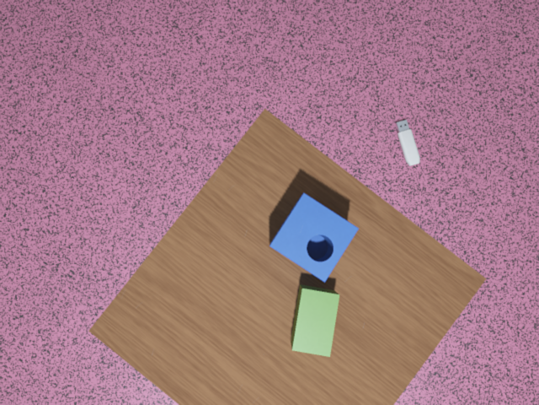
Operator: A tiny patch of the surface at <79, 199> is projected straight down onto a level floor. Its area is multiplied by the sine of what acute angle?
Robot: roughly 90 deg
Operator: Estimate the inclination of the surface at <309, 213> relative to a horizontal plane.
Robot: roughly 0 deg
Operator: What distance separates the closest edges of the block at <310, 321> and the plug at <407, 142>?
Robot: roughly 165 mm
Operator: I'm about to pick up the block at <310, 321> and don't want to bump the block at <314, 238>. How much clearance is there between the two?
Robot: roughly 13 mm
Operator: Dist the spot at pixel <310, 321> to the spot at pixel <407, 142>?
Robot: roughly 228 mm
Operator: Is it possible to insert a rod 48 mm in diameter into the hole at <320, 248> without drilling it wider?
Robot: no
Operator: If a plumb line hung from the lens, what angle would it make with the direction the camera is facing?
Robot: roughly 4 deg
